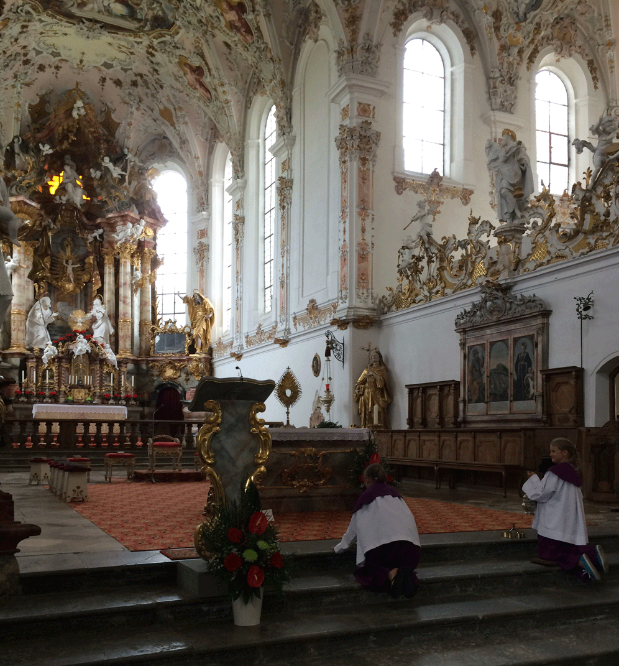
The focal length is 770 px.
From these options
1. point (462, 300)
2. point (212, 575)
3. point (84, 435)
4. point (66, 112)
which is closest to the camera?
point (212, 575)

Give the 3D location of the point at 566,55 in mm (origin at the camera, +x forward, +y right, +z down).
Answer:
(20447, 6798, -7333)

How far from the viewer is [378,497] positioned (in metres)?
6.39

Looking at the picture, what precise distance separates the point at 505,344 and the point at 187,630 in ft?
33.9

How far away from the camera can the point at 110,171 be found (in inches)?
1127

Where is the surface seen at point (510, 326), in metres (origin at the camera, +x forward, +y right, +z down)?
(14.37, 3.73, -0.12)

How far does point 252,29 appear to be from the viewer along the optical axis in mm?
22055

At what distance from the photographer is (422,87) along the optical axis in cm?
1986

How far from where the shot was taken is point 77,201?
28162 mm

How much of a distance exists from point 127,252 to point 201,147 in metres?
4.88

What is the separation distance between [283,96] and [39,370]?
12305 mm

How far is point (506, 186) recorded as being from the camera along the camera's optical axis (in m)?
14.7

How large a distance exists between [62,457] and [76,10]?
13.9 metres

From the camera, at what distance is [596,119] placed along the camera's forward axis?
808 inches

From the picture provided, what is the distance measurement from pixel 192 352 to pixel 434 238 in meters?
13.2

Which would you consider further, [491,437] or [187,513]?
[491,437]

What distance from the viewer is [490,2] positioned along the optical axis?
767 inches

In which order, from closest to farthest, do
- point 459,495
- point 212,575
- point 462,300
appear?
point 212,575, point 459,495, point 462,300

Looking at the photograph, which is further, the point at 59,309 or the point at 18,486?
the point at 59,309

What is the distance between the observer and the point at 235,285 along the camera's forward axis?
86.7 feet

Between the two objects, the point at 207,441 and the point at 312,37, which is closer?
the point at 207,441

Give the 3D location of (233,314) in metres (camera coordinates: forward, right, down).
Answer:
(26.59, -2.60, -0.64)

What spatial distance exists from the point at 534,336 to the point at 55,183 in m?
20.4
